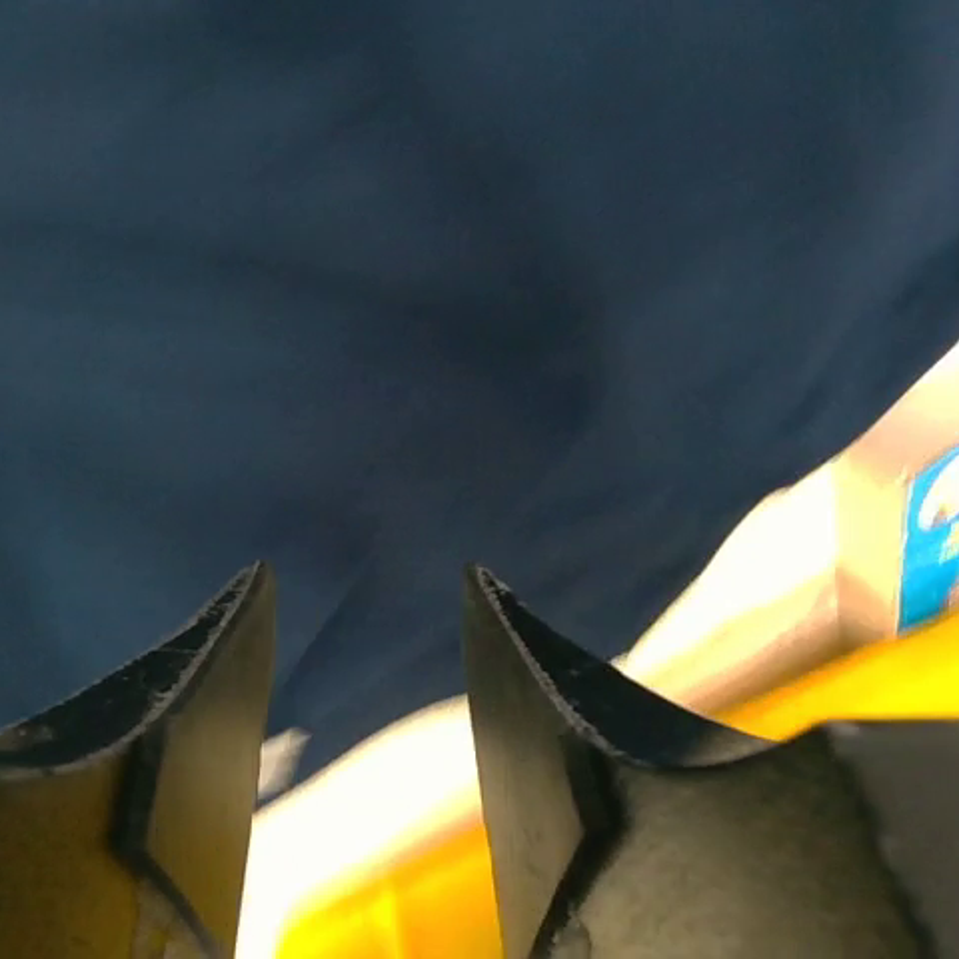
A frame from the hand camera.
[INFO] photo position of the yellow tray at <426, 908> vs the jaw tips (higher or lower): lower
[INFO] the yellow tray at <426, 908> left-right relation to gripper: right
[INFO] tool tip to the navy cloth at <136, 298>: 77 millimetres
